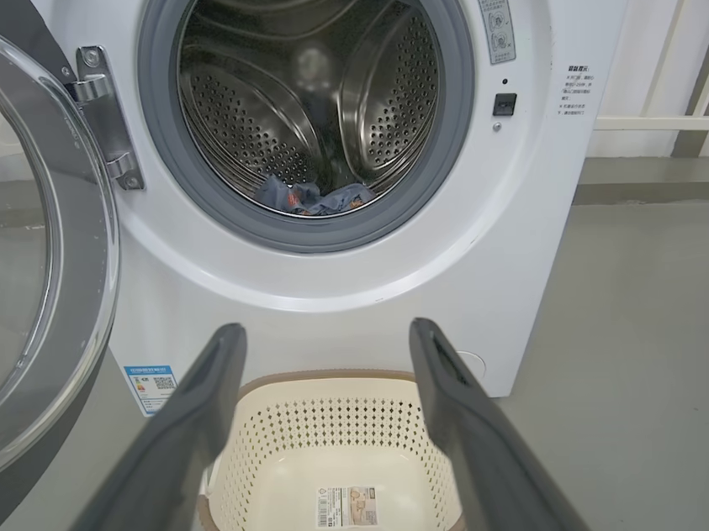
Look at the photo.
[request] In this picture, how far from the camera is the point at 266,150?
[A] 74 cm [B] 50 cm
[reply] [A] 74 cm
[request] Going by depth from the camera, is the point at 258,102 the nearer one relative to the point at 635,70?
[A] Yes [B] No
[reply] [A] Yes
[request] How big is the depth gap between the point at 225,28 and the point at 462,186?
[A] 18 cm [B] 26 cm
[reply] [A] 18 cm
[request] Distance from camera to the point at 611,428: does it exceed 100 cm?
[A] No [B] Yes
[reply] [A] No
[request] Need depth of the point at 332,318 from the camera.
[A] 52 cm [B] 11 cm [C] 19 cm [D] 31 cm
[reply] [A] 52 cm
[request] Distance from the point at 266,150 to the point at 611,428?
[A] 35 cm [B] 151 cm [C] 72 cm [D] 314 cm
[reply] [C] 72 cm
